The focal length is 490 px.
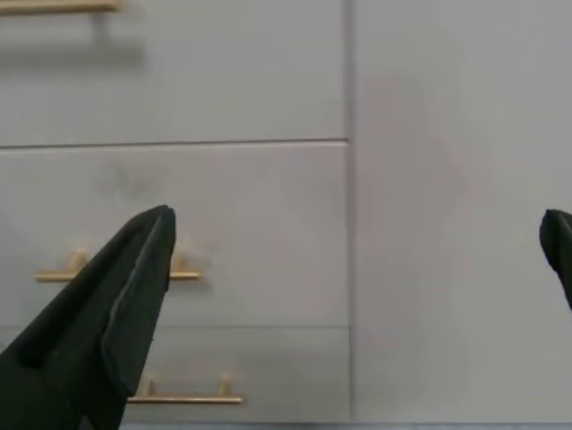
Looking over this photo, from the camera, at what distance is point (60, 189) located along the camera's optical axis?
0.398 meters

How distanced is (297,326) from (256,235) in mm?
138

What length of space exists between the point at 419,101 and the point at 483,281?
206 millimetres

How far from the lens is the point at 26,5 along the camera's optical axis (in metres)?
0.278

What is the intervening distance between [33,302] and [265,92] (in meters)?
0.343

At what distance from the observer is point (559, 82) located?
30.4cm

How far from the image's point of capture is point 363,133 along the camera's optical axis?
341 millimetres

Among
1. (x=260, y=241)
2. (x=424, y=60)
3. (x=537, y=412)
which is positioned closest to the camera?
(x=424, y=60)

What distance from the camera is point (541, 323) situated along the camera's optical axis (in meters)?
0.481

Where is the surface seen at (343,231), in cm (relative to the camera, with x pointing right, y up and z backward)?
(4.9, -1.4, -40.6)

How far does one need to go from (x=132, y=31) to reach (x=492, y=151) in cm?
25.3

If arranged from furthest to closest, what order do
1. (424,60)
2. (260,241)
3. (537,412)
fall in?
(537,412) → (260,241) → (424,60)

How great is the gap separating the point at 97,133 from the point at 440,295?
1.078 feet

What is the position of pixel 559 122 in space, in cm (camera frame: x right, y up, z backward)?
(19.0, 6.4, -32.4)

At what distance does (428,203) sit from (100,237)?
279mm

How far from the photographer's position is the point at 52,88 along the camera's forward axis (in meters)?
0.338

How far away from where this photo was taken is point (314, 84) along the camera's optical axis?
1.051ft

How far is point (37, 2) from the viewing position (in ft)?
0.909

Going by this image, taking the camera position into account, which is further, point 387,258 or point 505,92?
point 387,258

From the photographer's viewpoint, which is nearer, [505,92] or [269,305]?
[505,92]

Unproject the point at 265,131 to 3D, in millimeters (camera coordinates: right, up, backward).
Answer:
(-14, 58, -347)

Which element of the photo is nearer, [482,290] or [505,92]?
[505,92]

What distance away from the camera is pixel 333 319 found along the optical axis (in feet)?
1.615
